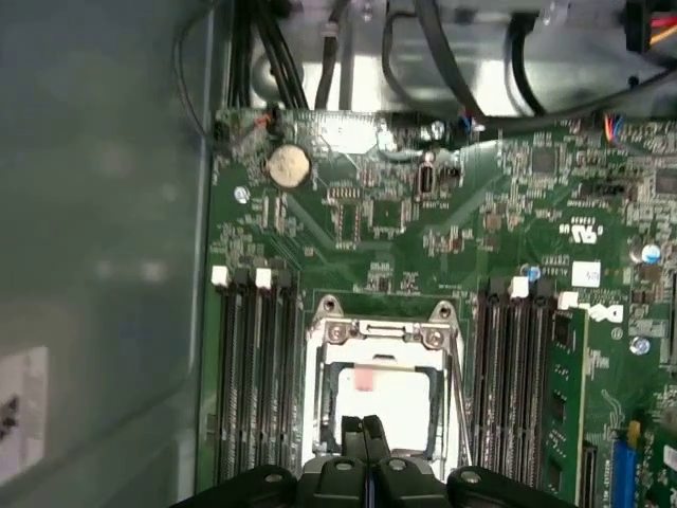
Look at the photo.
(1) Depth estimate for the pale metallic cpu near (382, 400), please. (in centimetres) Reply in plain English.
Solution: Measured from the camera, the pale metallic cpu near (382, 400) is 19.4 centimetres away.
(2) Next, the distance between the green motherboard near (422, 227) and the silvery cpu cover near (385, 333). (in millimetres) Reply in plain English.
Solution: Measured point to point, the green motherboard near (422, 227) and the silvery cpu cover near (385, 333) are 54 millimetres apart.
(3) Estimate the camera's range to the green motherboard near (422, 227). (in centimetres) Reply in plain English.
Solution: From where the picture was taken, the green motherboard near (422, 227) is about 20.3 centimetres away.
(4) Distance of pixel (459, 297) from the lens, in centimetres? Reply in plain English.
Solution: Looking through the camera, pixel (459, 297) is about 20.2 centimetres away.
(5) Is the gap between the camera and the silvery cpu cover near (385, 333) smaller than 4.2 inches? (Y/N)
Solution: N
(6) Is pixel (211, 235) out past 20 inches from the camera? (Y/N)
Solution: N
